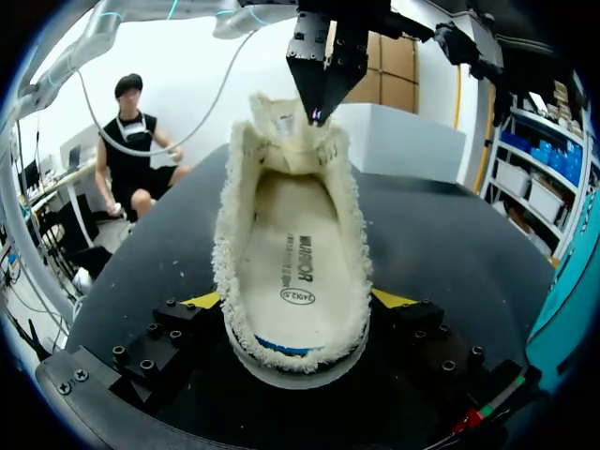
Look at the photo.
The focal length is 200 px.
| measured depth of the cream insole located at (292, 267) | 11.2 cm |
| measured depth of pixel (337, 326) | 7.7 cm |
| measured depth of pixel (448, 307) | 11.2 cm |
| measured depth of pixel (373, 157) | 36.2 cm |
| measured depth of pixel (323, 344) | 6.9 cm |
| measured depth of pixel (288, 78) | 119.7 cm |
